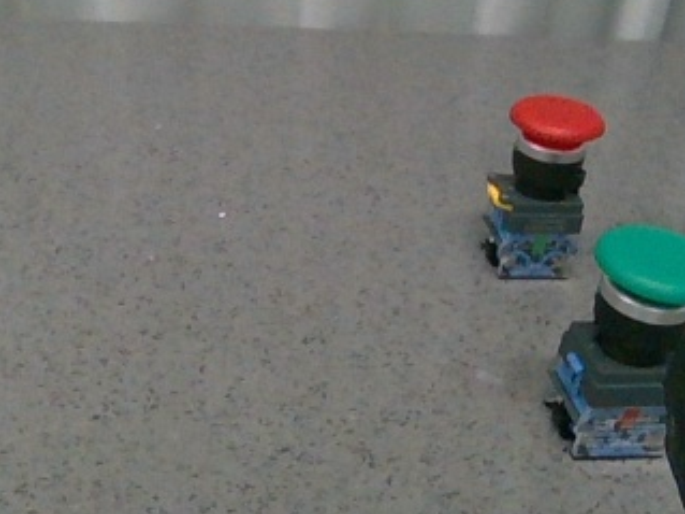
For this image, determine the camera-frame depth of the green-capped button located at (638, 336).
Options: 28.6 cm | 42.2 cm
28.6 cm
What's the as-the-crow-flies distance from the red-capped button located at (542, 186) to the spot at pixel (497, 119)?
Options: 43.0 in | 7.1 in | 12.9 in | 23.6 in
7.1 in
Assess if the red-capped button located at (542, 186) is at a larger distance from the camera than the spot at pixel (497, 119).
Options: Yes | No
No
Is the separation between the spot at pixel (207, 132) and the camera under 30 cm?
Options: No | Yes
No
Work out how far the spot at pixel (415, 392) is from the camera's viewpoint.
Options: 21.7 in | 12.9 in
12.9 in
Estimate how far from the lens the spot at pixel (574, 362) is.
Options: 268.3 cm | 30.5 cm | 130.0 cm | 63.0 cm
30.5 cm
